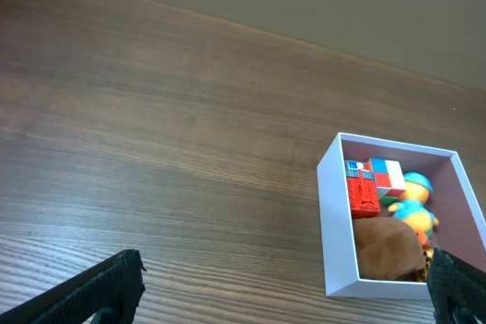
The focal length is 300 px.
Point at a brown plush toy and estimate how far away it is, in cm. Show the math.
Position in the image: (389, 250)
Endpoints: (386, 217), (393, 279)
Apparent size = sqrt((393 - 386)^2 + (279 - 217)^2) = 62 px
True size: about 6.9 cm
Depth = focal length * true size / apparent size = 300 * 6.9 / 62 = 33.4 cm
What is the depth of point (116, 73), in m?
0.48
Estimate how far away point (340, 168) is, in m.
0.38
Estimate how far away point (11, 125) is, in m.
0.39
